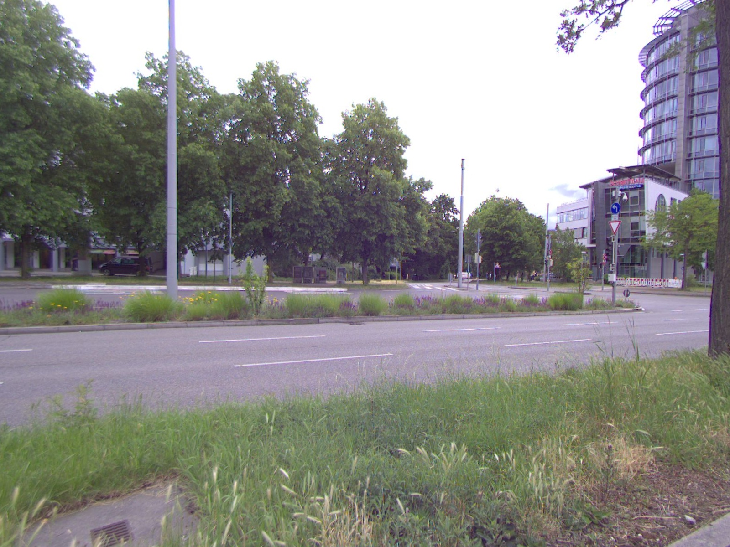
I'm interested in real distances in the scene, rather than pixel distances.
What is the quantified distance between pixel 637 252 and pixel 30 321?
3143 inches

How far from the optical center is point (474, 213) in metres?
70.4

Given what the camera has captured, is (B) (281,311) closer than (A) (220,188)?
Yes

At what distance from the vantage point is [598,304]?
22.3m

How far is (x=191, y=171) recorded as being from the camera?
1160 inches

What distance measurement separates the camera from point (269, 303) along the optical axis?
14.3m

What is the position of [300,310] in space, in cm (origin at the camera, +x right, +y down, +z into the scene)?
(-211, 117, 1487)

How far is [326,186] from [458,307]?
1855 cm

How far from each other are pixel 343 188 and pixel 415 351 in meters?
26.6

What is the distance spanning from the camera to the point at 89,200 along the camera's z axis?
28.2 metres

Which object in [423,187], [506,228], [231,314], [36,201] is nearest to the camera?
[231,314]

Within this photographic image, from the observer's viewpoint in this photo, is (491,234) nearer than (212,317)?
No

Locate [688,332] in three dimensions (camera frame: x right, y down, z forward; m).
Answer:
(9.07, 1.60, 12.47)

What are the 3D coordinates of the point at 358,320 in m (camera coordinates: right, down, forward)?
(-0.19, 1.50, 15.01)

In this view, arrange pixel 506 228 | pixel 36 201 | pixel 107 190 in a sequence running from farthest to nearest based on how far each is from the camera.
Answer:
pixel 506 228, pixel 107 190, pixel 36 201

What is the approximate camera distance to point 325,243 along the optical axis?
3288cm

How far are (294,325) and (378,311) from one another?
4371 millimetres

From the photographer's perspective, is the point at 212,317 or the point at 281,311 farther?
the point at 281,311

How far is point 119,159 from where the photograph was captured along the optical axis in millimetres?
28217

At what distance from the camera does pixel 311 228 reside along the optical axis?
3327 centimetres

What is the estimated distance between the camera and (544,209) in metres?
57.1

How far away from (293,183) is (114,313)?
20.5 metres

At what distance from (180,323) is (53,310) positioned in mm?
3073
